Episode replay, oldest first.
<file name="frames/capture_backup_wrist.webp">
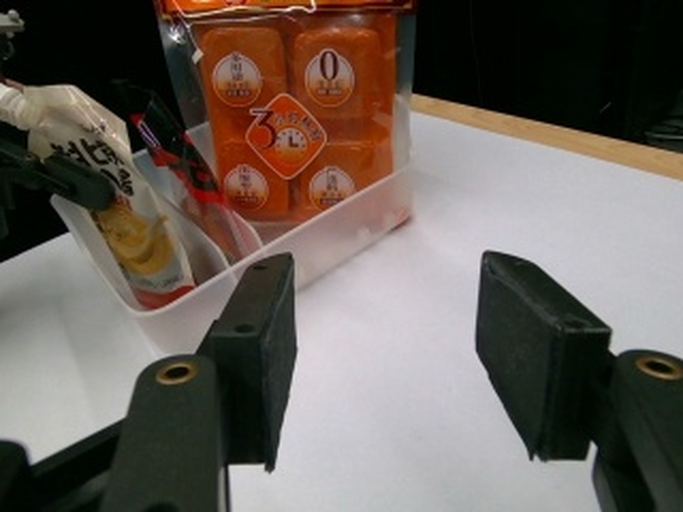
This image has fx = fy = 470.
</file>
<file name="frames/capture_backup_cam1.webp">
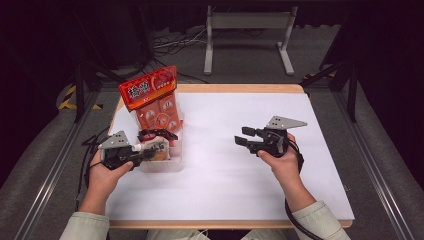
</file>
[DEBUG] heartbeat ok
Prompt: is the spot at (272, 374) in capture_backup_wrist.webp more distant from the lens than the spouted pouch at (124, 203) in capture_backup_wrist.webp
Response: no

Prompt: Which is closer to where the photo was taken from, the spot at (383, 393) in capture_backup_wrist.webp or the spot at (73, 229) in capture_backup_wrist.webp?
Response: spot at (383, 393) in capture_backup_wrist.webp

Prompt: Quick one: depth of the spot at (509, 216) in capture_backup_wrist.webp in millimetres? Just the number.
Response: 349

